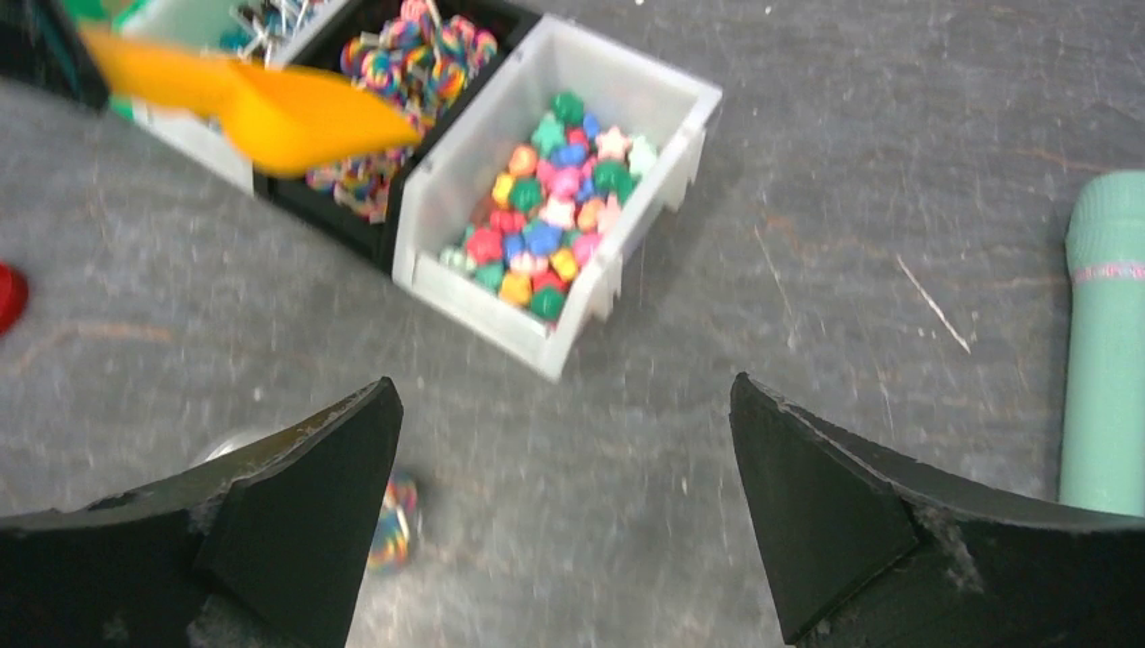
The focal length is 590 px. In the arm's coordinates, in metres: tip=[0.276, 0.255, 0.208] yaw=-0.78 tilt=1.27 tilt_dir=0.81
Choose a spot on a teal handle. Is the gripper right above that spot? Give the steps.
Teal handle: at (1103, 435)
Where the gripper would land: (598, 484)
Offset right in the image ≈ 0.258 m
Offset up in the image ≈ 0.018 m
Image right, in the arm's axes = (cos(yaw), sin(yaw)) = (cos(-0.78), sin(-0.78)) = (0.711, -0.703)
Image up, in the arm's axes = (-sin(yaw), cos(yaw)) = (0.703, 0.711)
Move = offset right × image right + offset up × image up = 0.258 × (0.711, -0.703) + 0.018 × (0.703, 0.711) = (0.196, -0.169) m
Target = tip + move = (0.276, 0.255) + (0.196, -0.169) = (0.472, 0.086) m
Distance to move = √(0.196² + (-0.169)²) = 0.259 m
Lined up (within 0.02 m)? 0.259 ≥ 0.02, so no
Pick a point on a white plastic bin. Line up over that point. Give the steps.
White plastic bin: at (642, 95)
Where the gripper would land: (598, 484)
Offset right in the image ≈ 0.034 m
Offset up in the image ≈ 0.220 m
Image right, in the arm's axes = (cos(yaw), sin(yaw)) = (cos(-0.78), sin(-0.78)) = (0.711, -0.703)
Image up, in the arm's axes = (-sin(yaw), cos(yaw)) = (0.703, 0.711)
Move = offset right × image right + offset up × image up = 0.034 × (0.711, -0.703) + 0.220 × (0.703, 0.711) = (0.179, 0.133) m
Target = tip + move = (0.276, 0.255) + (0.179, 0.133) = (0.455, 0.388) m
Distance to move = √(0.179² + 0.133²) = 0.223 m
Lined up before the move (within 0.02 m)? 0.223 ≥ 0.02, so no
